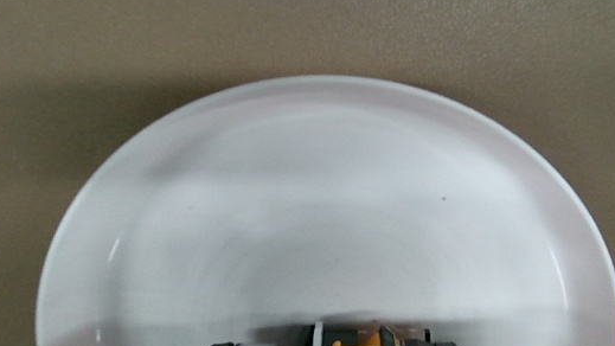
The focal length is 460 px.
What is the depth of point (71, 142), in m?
0.142
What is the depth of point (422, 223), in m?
0.146
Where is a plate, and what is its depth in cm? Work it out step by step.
Position in the image: (281, 204)
Edge pixels: (47, 257), (604, 246)
Span in the image = √((604 - 47)² + (257 - 246)²) = 557 px
Physical span ≈ 16.3 cm
Distance = focal length · physical span / span in the image = 460 · 16.3 / 557 = 13.5 cm
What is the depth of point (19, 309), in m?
0.158
